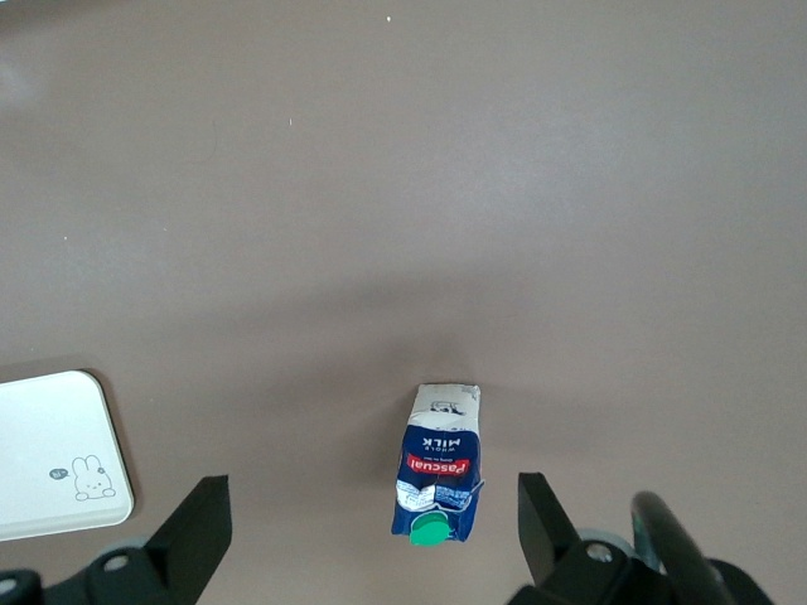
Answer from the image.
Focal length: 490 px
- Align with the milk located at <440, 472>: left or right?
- I'd say right.
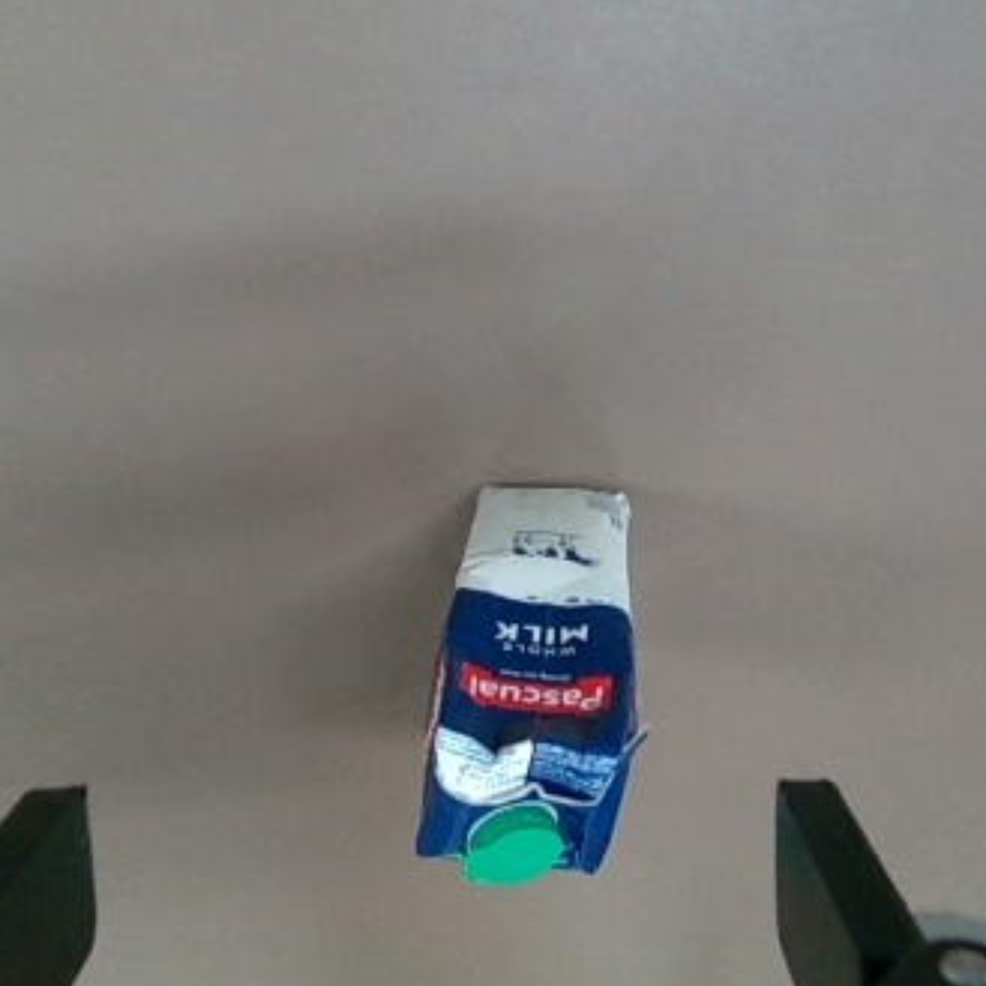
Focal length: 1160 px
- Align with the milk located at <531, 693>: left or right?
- I'd say right.
